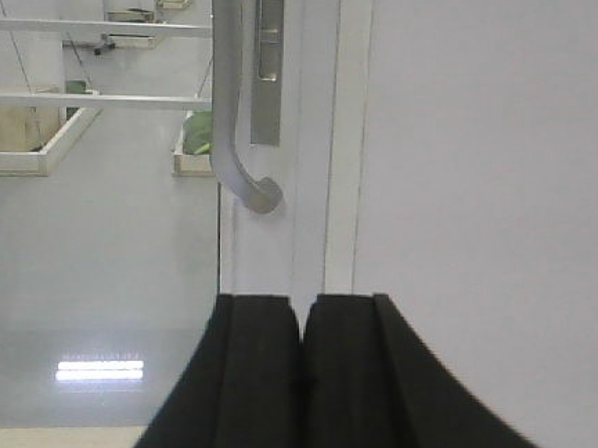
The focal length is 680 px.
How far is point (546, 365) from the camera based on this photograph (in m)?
0.749

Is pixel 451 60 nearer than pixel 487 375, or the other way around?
pixel 451 60

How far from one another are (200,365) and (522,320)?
685mm

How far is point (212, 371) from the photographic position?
95 mm

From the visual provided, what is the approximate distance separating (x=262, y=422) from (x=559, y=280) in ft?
2.244

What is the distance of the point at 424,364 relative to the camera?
96mm

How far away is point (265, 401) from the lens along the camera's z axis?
0.088m

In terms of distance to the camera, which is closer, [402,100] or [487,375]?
[402,100]

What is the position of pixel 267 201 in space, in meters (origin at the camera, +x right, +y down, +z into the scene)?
(-0.030, -0.022, 0.660)

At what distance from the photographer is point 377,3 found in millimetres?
607

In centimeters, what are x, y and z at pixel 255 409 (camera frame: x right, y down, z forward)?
(-0.5, 2.3, 8.7)

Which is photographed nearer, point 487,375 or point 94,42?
point 94,42

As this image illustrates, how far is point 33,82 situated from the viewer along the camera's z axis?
2.006 ft

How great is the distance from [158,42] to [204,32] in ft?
0.130

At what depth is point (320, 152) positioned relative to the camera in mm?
637

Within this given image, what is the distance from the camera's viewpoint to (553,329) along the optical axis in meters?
0.733

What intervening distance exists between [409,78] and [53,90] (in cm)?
32.8
